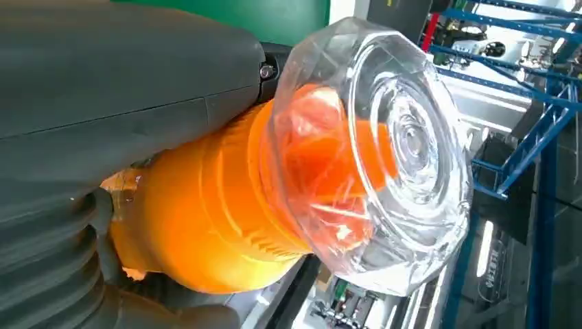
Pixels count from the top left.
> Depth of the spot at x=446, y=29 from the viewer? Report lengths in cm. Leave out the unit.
386.9
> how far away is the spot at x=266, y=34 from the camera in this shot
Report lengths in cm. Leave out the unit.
54.8
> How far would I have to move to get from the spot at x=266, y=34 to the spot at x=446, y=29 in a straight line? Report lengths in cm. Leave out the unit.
420.8
